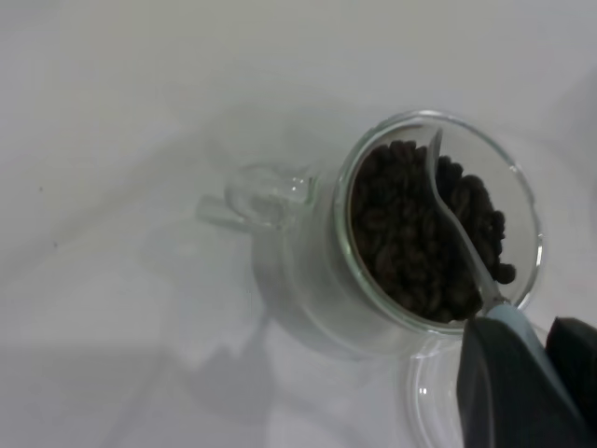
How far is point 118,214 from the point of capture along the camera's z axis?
26.2cm

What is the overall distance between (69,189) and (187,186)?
0.170 feet

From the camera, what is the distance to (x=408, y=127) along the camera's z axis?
0.226m

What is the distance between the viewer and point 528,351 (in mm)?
110

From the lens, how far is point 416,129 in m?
0.229

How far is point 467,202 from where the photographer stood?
231 millimetres

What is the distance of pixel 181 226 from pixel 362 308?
96 millimetres

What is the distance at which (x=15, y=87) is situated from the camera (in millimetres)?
264

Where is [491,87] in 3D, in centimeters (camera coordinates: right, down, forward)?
(11.2, -8.6, 34.7)

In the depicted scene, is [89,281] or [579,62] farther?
[579,62]

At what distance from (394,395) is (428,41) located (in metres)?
0.205

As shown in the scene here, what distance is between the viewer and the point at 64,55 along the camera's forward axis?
0.900 ft

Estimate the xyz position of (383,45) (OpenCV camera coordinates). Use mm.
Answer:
(46, -107, 332)

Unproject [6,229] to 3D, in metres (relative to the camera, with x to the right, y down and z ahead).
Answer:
(-0.128, -0.001, 0.247)

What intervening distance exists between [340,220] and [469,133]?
0.073m

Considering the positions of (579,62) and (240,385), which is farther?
(579,62)

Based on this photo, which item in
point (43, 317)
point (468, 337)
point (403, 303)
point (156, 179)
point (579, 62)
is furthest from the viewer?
point (579, 62)

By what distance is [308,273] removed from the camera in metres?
0.279

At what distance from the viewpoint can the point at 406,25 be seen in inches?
13.43

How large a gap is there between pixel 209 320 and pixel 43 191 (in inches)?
3.66

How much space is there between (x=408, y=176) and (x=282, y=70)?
11.7cm

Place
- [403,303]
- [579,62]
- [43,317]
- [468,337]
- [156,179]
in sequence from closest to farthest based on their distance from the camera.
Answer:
[468,337] → [403,303] → [43,317] → [156,179] → [579,62]
